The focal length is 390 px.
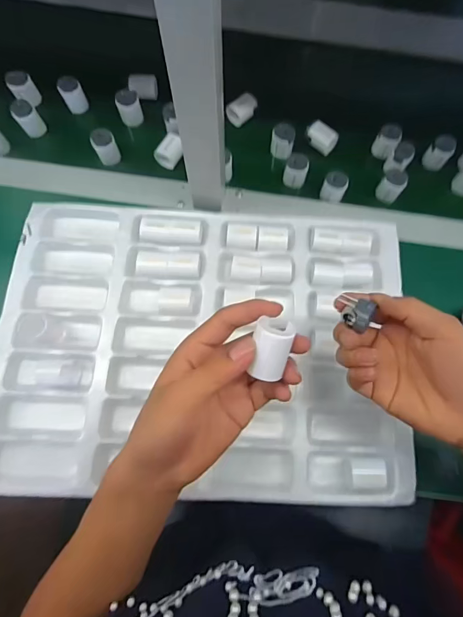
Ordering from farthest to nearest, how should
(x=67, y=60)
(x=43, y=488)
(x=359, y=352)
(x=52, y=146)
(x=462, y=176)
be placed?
(x=67, y=60)
(x=52, y=146)
(x=462, y=176)
(x=43, y=488)
(x=359, y=352)

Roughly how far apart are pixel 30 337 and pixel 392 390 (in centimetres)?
38.2

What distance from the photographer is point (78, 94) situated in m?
0.527

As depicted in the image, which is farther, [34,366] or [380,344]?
[34,366]

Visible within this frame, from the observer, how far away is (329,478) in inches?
16.53

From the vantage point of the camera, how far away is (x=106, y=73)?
0.797 meters

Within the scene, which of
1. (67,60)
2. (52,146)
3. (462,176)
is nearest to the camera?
(462,176)

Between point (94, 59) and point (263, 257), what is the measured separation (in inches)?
25.38

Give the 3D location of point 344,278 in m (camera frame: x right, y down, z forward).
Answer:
(0.135, -0.036, 0.445)

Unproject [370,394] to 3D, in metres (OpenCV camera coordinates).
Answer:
(0.116, 0.070, 0.320)

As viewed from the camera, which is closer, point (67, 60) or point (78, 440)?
point (78, 440)

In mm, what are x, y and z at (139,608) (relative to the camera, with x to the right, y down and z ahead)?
(-73, 241, 339)

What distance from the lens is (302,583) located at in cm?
34.1

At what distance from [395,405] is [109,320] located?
1.015ft

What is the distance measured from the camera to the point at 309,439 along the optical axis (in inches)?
16.43

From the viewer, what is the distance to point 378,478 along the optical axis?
0.396 meters

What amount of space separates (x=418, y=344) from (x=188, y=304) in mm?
248

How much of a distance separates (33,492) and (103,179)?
360 millimetres

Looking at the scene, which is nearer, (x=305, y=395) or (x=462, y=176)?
(x=305, y=395)

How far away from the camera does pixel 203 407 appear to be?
0.858 feet

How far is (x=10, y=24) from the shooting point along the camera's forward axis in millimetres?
696

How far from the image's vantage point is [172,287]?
0.451 m

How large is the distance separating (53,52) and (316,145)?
0.588m
